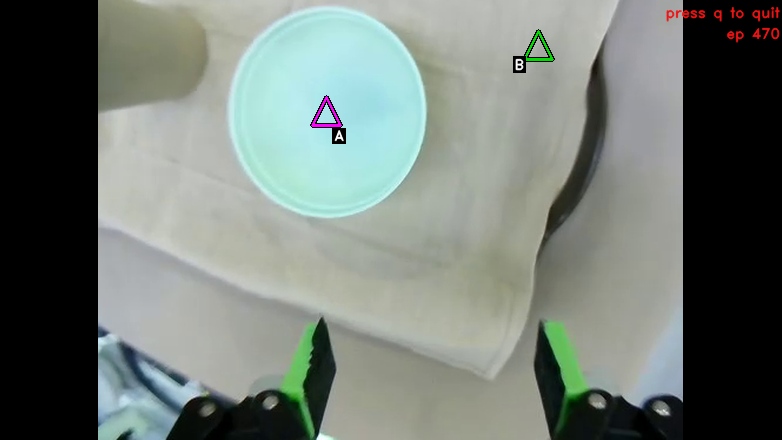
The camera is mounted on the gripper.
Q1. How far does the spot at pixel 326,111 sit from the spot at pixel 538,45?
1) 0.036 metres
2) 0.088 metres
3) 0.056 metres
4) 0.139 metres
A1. 4

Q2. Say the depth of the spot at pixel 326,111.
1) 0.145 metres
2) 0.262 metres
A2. 2

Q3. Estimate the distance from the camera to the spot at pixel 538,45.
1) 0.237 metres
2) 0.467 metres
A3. 1

